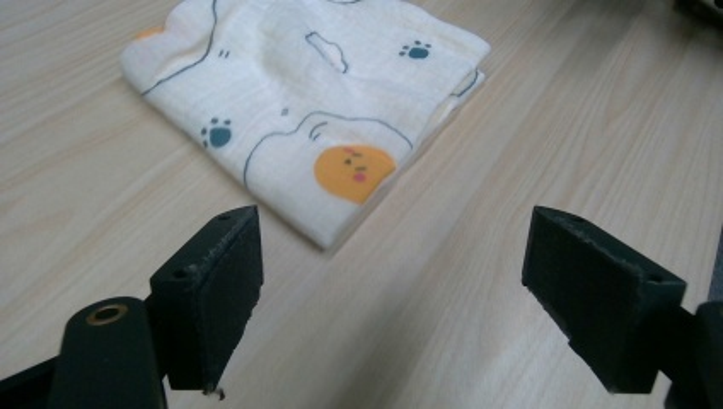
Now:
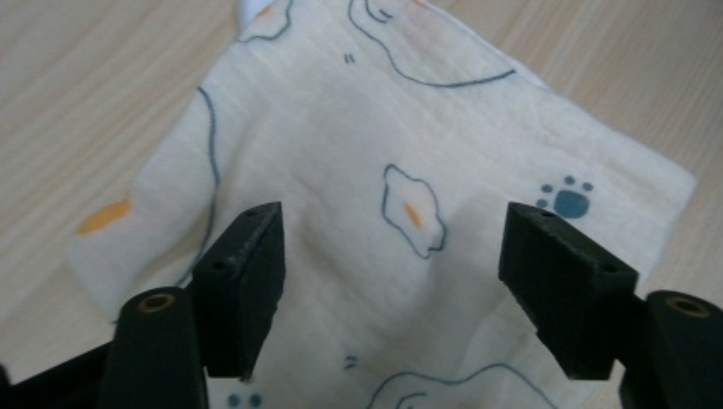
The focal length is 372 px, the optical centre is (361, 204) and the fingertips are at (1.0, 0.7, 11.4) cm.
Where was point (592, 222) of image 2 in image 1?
[430, 59]
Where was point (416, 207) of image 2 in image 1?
[331, 55]
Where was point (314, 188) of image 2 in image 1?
[270, 34]
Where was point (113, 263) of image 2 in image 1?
[153, 54]
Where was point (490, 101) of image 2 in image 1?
[373, 7]
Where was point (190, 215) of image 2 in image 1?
[199, 34]
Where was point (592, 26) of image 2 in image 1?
out of view
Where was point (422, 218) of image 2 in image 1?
[333, 61]
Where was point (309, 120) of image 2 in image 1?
[270, 8]
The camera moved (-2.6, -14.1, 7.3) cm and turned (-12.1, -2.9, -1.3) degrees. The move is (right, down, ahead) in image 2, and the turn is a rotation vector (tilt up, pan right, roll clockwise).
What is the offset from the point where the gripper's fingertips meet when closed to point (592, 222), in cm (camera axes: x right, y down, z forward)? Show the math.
Match in image 1: (430, 59)
Lens distortion: small
Corrected for the turn = (430, 59) rotated by (12.1, 2.9, 1.3) degrees = (464, -42)
Disparity in y = -42 - 222 = -264 px
Pixels from centre = -42 - 204 = -246 px
Depth = (focal length * move down - pixels from centre * move ahead) / disparity = (372 * (-14.1) - (-246) * 7.3) / (-264) = (-5245.2 - (-1795.8)) / (-264) = -3449.4 / (-264) = 13.1 cm
Right of the camera = (x - centre x) * depth / focal length = (592 - 361) * 13.1 / 372 = 8.1 cm
Down from the camera = (y - centre y) * depth / focal length = (222 - 204) * 13.1 / 372 = 0.6 cm
From the fingertips = (right, down, depth) - fingertips = (8.1, 0.6, 13.1) - (1.0, 0.7, 11.4) = (7.1, -0.1, 1.7) cm
If I closed now, would that point be between the fingertips? no
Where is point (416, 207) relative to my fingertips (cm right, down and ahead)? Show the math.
Match in image 1: (331, 55)
Lens distortion: small
Corrected for the turn = (331, 55) rotated by (12.1, 2.9, 1.3) degrees = (352, -46)
Disparity in y = -46 - 207 = -253 px
Pixels from centre = -46 - 204 = -250 px
Depth = (focal length * move down - pixels from centre * move ahead) / disparity = (372 * (-14.1) - (-250) * 7.3) / (-253) = (-5245.2 - (-1825)) / (-253) = -3420.2 / (-253) = 13.5 cm
Right of the camera = (x - centre x) * depth / focal length = (416 - 361) * 13.5 / 372 = 2.0 cm
Down from the camera = (y - centre y) * depth / focal length = (207 - 204) * 13.5 / 372 = 0.1 cm
From the fingertips = (right, down, depth) - fingertips = (2.0, 0.1, 13.5) - (1.0, 0.7, 11.4) = (1.0, -0.6, 2.1) cm
If I closed now, would that point be between the fingertips? no
